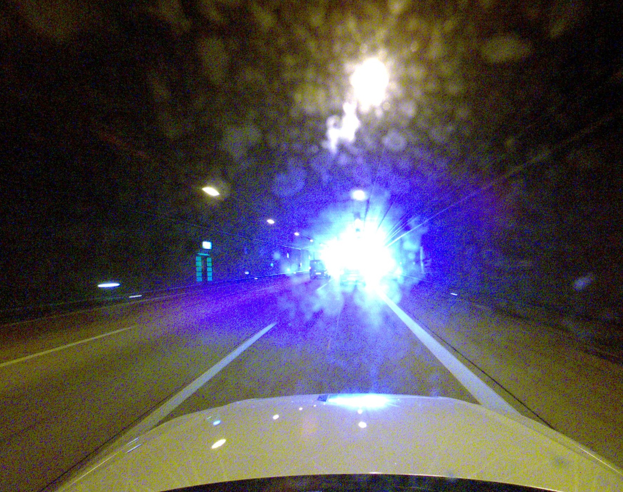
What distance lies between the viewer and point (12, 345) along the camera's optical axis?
7.47 meters

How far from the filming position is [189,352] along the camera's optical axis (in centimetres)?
642

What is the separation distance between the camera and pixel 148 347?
685 cm

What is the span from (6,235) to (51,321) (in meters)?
3.51

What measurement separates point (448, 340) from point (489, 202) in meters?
7.91

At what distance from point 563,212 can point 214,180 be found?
12.1 metres

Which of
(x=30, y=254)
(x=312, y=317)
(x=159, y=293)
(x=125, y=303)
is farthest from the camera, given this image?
(x=159, y=293)

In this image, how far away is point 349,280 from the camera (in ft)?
74.8

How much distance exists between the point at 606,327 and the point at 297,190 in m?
13.1

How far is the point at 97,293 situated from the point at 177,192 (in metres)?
5.43

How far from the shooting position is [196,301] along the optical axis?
51.0 ft

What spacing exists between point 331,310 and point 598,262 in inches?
289

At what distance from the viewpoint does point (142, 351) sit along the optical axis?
6.52 m

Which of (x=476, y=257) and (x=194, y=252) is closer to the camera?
(x=476, y=257)

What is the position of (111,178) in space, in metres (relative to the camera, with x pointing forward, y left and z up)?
(13.95, 7.39, 2.44)

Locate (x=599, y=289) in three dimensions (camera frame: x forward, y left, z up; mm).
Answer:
(6891, -6115, -911)

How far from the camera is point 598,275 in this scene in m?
6.94

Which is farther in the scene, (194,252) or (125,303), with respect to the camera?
(194,252)

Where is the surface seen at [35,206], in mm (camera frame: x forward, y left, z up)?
(13249, 9544, 1331)

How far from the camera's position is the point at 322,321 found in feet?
31.0

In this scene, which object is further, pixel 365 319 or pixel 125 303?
pixel 125 303

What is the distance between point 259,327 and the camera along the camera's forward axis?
8.68 metres

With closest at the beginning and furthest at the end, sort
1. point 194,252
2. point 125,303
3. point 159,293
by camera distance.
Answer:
1. point 125,303
2. point 159,293
3. point 194,252
